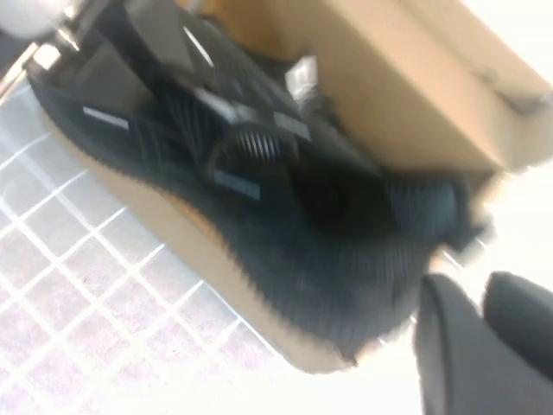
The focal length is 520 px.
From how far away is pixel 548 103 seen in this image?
55.6 cm

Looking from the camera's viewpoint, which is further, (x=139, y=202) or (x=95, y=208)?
(x=95, y=208)

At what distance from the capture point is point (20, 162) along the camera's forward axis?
465mm

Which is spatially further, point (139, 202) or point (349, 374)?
point (349, 374)

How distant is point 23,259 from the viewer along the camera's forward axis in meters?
0.440

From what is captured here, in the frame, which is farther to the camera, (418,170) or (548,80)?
(548,80)

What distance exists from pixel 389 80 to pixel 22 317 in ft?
1.181

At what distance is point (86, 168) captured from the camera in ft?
1.557

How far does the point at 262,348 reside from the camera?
0.461 meters

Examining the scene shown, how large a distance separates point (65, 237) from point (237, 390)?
198 mm

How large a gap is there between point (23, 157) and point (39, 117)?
4.2 cm

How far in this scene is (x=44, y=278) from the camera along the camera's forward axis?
0.439 metres

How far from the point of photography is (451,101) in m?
0.449

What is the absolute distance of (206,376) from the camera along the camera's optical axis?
442 mm

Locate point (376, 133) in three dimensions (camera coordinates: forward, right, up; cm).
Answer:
(49.4, 10.2, 7.6)

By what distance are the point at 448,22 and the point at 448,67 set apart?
0.247 ft

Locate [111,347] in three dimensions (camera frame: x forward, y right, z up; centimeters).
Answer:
(43.3, -13.1, -11.1)
